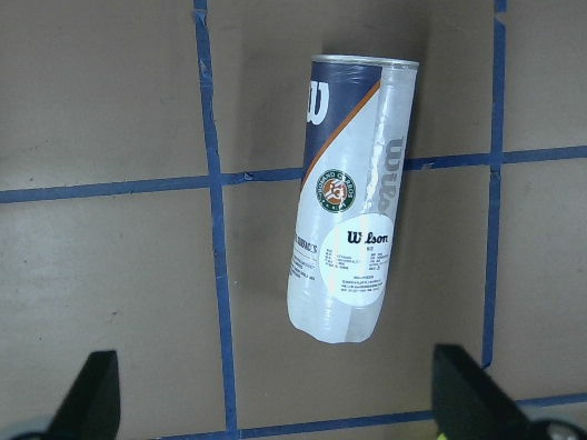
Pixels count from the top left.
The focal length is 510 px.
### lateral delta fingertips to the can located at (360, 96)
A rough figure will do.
That's 3 inches right.

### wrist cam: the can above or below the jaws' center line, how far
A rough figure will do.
It's 4 inches up.

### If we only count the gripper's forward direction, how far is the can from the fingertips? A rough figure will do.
Looks like 8 inches.

